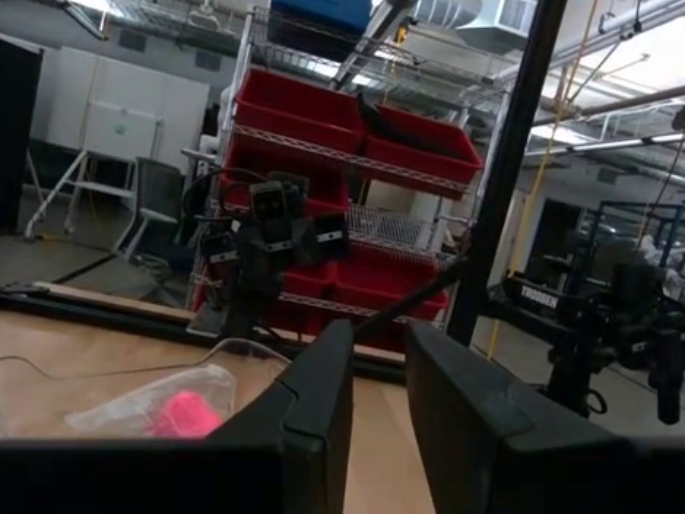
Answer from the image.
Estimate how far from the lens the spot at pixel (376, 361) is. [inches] 31.7 inches.
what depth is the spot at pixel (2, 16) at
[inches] 154.0 inches.
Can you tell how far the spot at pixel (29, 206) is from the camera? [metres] 4.078 metres.
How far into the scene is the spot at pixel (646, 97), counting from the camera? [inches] 166.3 inches.
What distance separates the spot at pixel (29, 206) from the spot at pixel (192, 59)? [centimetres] 195.7 centimetres.
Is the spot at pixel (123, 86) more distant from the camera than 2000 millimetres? Yes.
